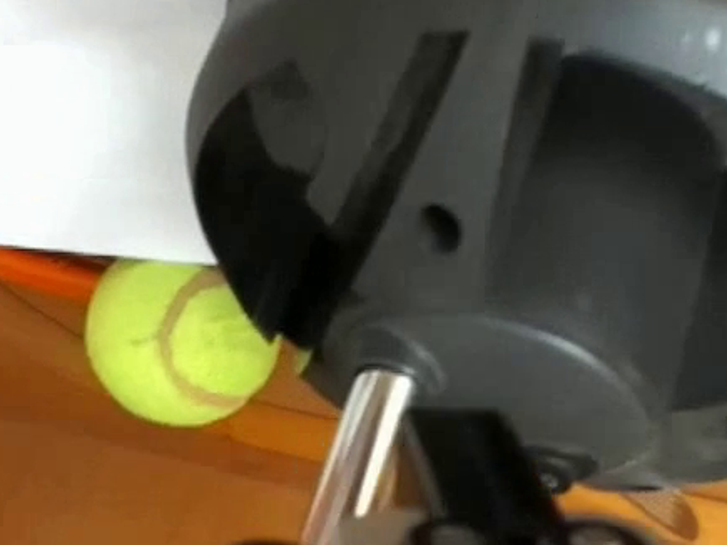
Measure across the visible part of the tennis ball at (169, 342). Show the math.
Actual span ~ 6.1 cm
Endpoints: (107, 269), (231, 414)
Span in pixels = sqrt((231 - 107)**2 + (414 - 269)**2) = 191 px
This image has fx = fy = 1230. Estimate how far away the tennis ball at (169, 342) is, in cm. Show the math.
Depth = focal length * actual span / span in pixels = 1230 * 6.1 / 191 = 39.3 cm
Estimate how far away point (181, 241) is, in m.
0.377
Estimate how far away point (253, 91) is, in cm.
24.5
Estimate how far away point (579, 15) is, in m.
0.196
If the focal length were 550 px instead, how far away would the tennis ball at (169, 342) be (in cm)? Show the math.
Depth = focal length * actual span / span in pixels = 550 * 6.1 / 191 = 17.6 cm
